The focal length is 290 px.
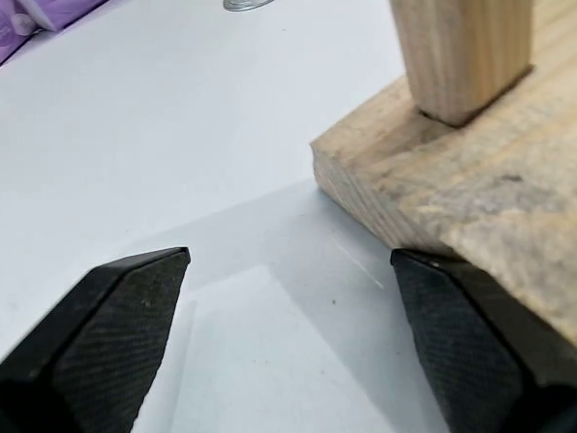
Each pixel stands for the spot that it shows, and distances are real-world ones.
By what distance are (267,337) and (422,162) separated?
2.93 inches

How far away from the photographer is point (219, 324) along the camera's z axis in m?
0.10

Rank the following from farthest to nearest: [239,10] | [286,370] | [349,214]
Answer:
[239,10], [349,214], [286,370]

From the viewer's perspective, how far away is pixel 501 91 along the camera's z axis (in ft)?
0.30

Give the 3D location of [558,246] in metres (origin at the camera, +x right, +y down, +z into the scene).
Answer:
(0.062, 0.007, 0.068)

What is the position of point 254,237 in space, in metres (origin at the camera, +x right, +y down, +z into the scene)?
(-0.014, 0.009, 0.119)

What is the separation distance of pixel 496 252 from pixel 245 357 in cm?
7.7

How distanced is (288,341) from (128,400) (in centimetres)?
4.7

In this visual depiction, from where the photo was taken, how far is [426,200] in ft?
0.28

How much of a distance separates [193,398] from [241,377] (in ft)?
0.06

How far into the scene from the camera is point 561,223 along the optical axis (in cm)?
7.0

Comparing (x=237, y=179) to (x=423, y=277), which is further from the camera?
(x=237, y=179)

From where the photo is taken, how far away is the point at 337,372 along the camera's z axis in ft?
0.27

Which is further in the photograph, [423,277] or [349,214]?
[349,214]

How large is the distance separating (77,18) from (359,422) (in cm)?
51.3

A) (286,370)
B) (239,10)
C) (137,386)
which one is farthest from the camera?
(239,10)

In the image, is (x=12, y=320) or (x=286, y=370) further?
(x=12, y=320)

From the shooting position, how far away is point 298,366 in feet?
0.28

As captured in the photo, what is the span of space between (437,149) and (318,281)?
0.06 metres

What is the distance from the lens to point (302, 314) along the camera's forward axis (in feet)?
0.32

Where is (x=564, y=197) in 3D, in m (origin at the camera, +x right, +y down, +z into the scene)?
(0.068, -0.005, 0.073)

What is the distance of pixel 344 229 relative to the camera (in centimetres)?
11.1

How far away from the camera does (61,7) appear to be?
0.36 metres
